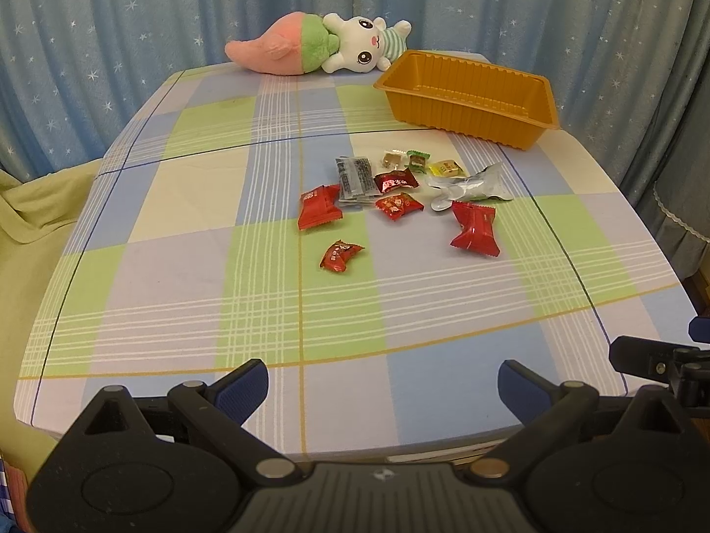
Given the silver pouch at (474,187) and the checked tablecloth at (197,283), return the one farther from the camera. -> Farther: the silver pouch
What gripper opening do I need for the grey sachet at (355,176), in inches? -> Probably around 1.6 inches.
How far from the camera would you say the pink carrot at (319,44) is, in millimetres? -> Looks like 593 millimetres.
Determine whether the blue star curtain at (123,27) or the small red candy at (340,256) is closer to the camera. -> The small red candy is closest.
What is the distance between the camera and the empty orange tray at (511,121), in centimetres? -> I'd estimate 46.2 centimetres.
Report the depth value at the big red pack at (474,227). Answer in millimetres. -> It's 359 millimetres away.
